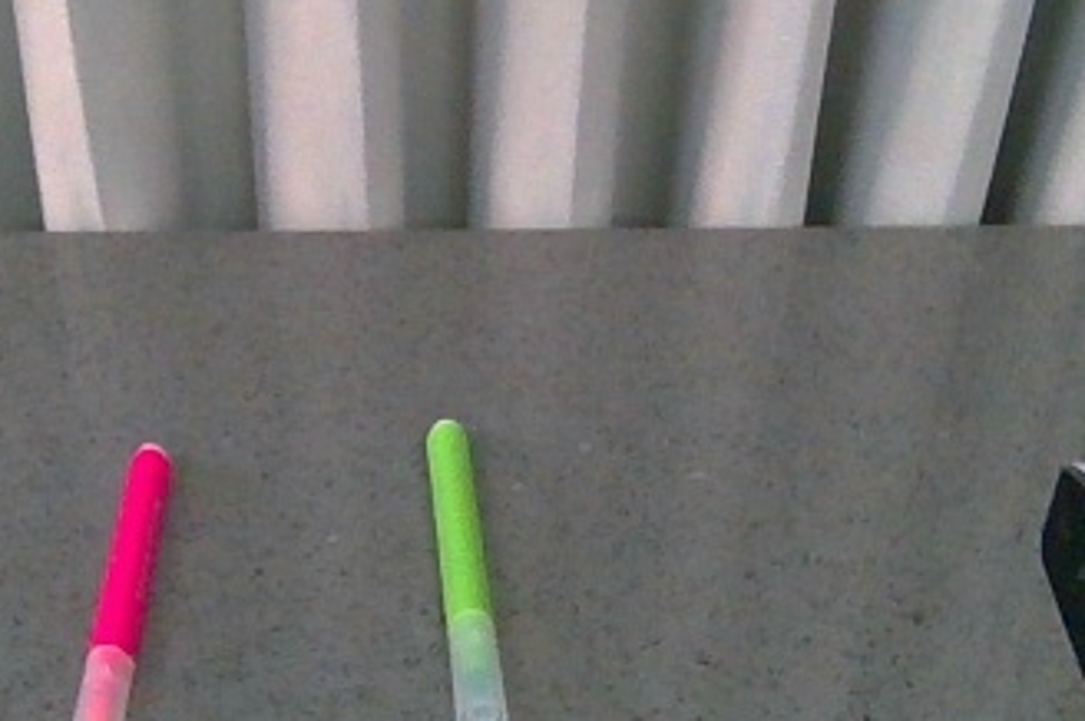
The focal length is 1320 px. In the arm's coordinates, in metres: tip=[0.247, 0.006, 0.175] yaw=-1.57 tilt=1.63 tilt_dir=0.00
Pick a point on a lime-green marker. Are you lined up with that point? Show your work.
Lime-green marker: pixel (464, 583)
Going straight down, the gripper lands: below the image
Offset right in the image ≈ 0.015 m
Offset up in the image ≈ 0.257 m
Image right, in the arm's axes = (cos(yaw), sin(yaw)) = (cos(-1.57), sin(-1.57)) = (0.001, -1.000)
Image up, in the arm's axes = (-sin(yaw), cos(yaw)) = (1.000, 0.001)
Move = offset right · image right + offset up · image up = 0.015 · (0.001, -1.000) + 0.257 · (1.000, 0.001) = (0.257, -0.015) m
Goal = tip + move = (0.247, 0.006) + (0.257, -0.015) = (0.504, -0.009) m
Distance to move = √(0.257² + (-0.015)²) = 0.257 m
Lined up (within 0.02 m)? 0.257 ≥ 0.02, so no
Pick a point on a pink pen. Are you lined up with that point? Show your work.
Pink pen: pixel (127, 583)
Going straight down, the gripper lands: below the image
Offset right in the image ≈ -0.099 m
Offset up in the image ≈ 0.257 m
Image right, in the arm's axes = (cos(yaw), sin(yaw)) = (cos(-1.57), sin(-1.57)) = (0.001, -1.000)
Image up, in the arm's axes = (-sin(yaw), cos(yaw)) = (1.000, 0.001)
Move = offset right · image right + offset up · image up = -0.099 · (0.001, -1.000) + 0.257 · (1.000, 0.001) = (0.257, 0.099) m
Goal = tip + move = (0.247, 0.006) + (0.257, 0.099) = (0.504, 0.105) m
Distance to move = √(0.257² + 0.099²) = 0.275 m
Lined up (within 0.02 m)? 0.275 ≥ 0.02, so no
